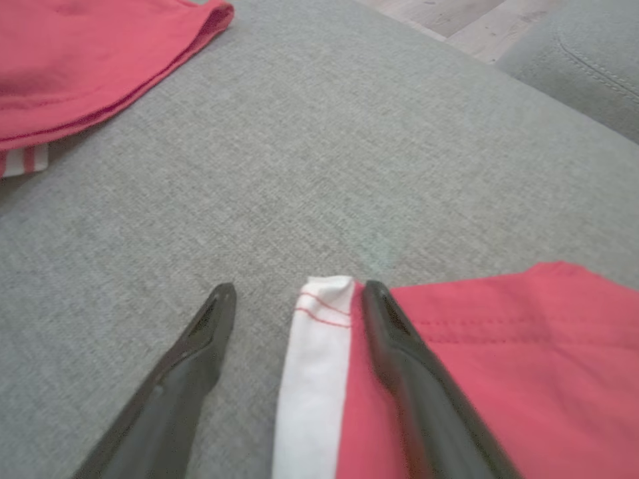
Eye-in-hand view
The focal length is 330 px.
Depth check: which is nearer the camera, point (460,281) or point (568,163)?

point (460,281)

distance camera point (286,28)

20.0cm

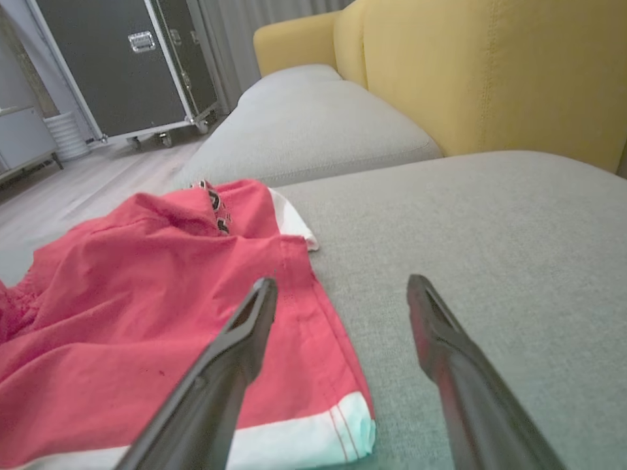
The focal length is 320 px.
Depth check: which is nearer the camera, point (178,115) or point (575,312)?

point (575,312)

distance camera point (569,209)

26.5cm

